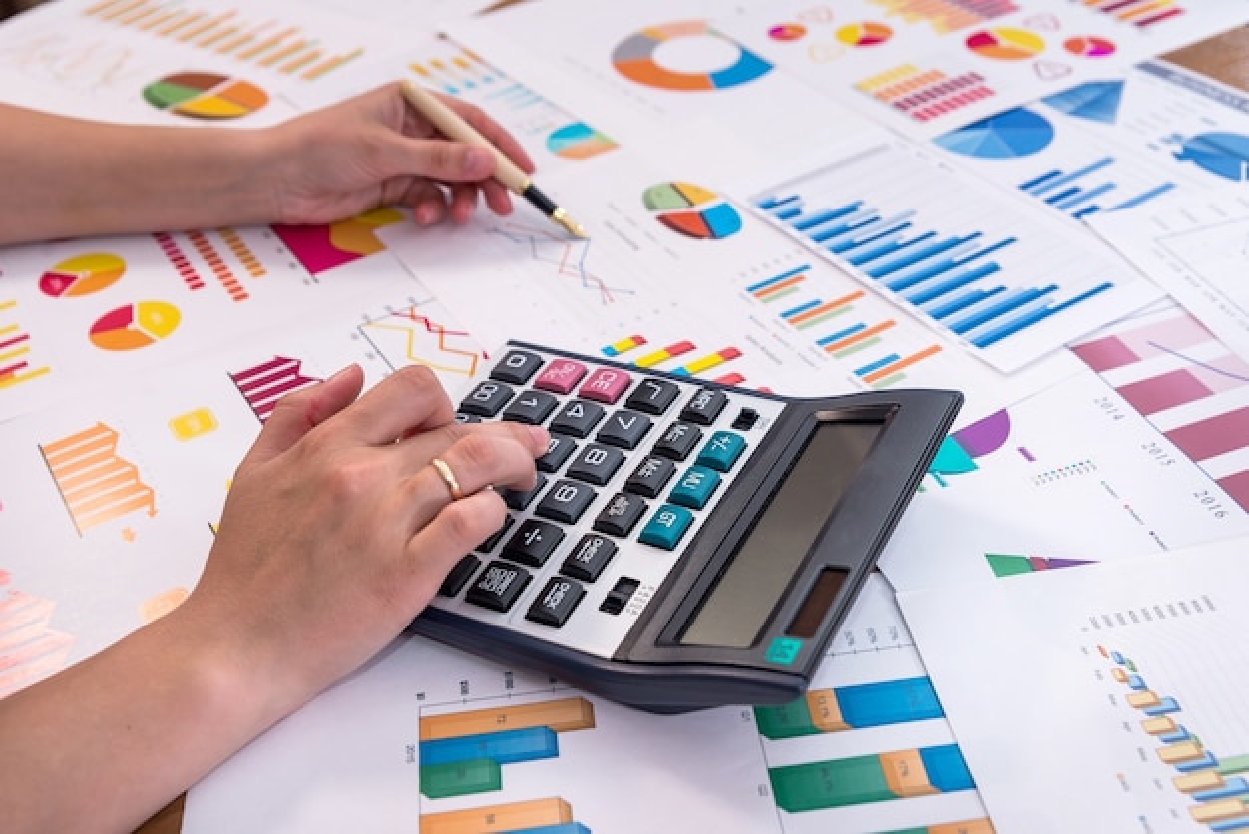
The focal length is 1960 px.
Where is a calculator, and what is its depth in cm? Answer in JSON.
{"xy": [683, 529], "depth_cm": 61.5}
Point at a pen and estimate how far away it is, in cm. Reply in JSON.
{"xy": [479, 140], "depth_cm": 80.0}
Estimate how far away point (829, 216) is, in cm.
77.9
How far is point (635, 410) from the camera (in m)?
0.66
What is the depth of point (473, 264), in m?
0.78
